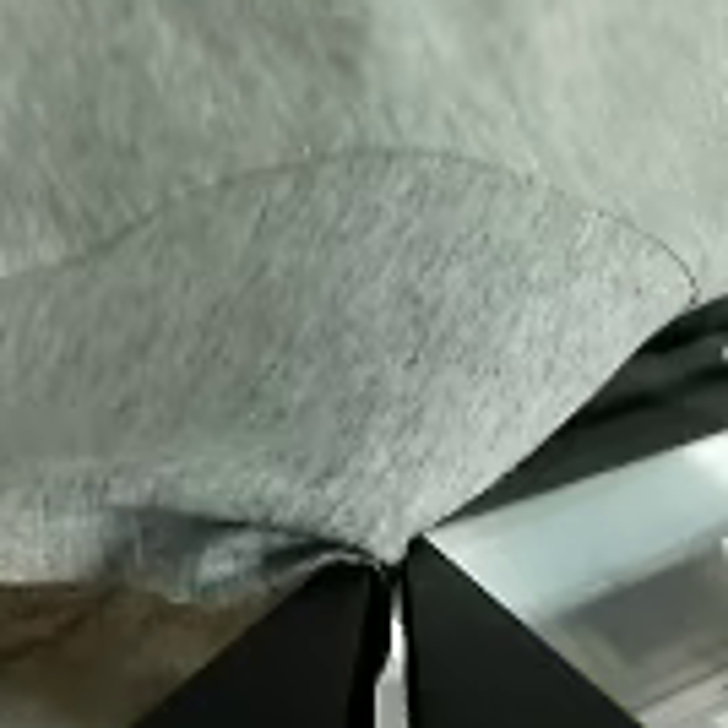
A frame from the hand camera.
Has pixel (600, 535) got more than 83 cm of space between it and the camera? Yes or no? Answer: No.
Has pixel (692, 616) got more than 28 cm of space between it and the camera? Yes or no? Answer: Yes.
Has pixel (725, 372) got more than 90 cm of space between it and the camera? Yes or no? Answer: No.
